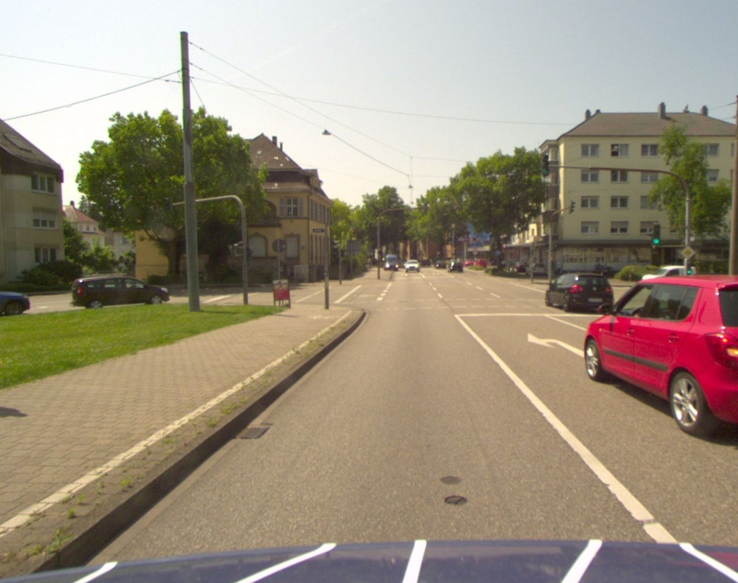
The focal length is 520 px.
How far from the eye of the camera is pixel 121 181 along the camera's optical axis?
129 ft

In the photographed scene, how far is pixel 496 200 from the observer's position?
178 feet

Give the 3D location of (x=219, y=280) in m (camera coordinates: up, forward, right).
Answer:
(0.90, 43.93, -11.85)

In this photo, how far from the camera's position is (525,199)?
177ft

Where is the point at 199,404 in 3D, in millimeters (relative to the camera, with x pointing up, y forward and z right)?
(-1396, 6720, -2047)

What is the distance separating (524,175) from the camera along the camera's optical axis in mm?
52934

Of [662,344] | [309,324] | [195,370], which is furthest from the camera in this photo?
[309,324]

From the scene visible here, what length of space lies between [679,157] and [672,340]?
51589 mm

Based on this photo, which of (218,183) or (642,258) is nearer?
(218,183)

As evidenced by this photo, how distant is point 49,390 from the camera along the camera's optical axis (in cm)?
742

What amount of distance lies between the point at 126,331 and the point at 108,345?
4.62 m

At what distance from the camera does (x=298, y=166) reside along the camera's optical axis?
53.1 meters

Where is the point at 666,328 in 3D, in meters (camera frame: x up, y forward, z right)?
(-0.41, 5.40, 3.31)

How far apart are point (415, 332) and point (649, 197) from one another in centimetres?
5100

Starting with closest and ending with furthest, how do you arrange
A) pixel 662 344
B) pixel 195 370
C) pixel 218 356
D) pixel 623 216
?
pixel 662 344, pixel 195 370, pixel 218 356, pixel 623 216

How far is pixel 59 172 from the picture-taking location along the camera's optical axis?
141 ft

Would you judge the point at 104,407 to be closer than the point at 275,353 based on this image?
Yes

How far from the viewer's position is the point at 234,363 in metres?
9.56

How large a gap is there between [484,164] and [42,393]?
52381 mm

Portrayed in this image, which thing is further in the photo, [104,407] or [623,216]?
[623,216]

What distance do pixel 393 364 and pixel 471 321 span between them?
7.86m

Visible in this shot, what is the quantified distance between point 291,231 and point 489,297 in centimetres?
2895

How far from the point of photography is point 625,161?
177ft
